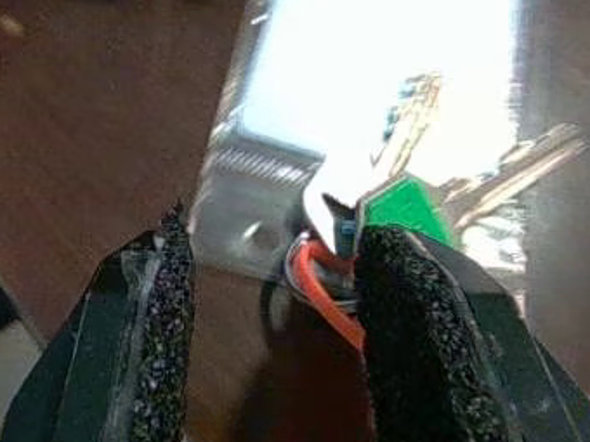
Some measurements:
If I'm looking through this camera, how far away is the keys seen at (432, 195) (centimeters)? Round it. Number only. 14
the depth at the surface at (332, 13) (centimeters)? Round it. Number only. 15
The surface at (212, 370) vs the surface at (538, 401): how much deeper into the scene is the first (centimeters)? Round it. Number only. 5
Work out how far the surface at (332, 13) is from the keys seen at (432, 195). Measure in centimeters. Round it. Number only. 5
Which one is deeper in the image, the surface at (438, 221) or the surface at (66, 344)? surface at (438, 221)
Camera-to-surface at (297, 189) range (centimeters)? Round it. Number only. 14
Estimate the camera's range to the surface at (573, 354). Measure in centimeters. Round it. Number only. 14
